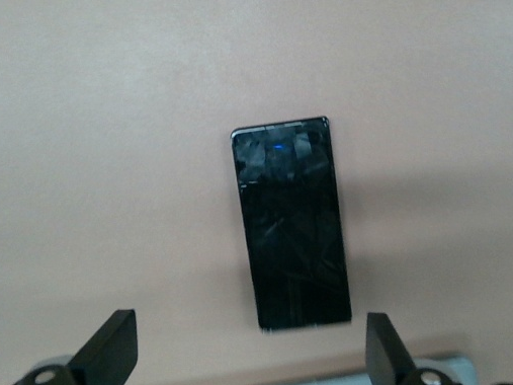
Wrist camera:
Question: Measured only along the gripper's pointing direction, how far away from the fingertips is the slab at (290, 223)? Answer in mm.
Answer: about 123 millimeters

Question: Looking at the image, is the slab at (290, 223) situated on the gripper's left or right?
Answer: right

